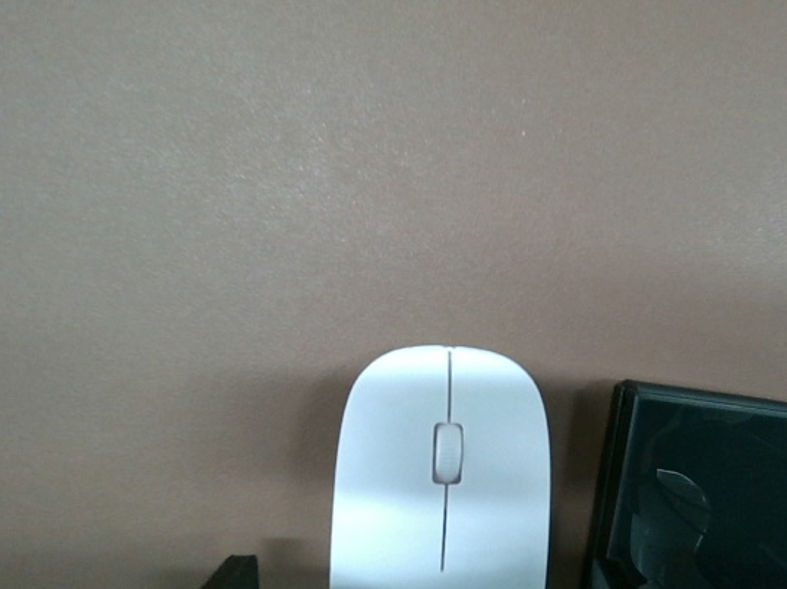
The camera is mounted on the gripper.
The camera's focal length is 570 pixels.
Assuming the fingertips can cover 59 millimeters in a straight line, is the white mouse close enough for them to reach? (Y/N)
Y
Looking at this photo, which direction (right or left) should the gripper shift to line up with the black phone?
Right
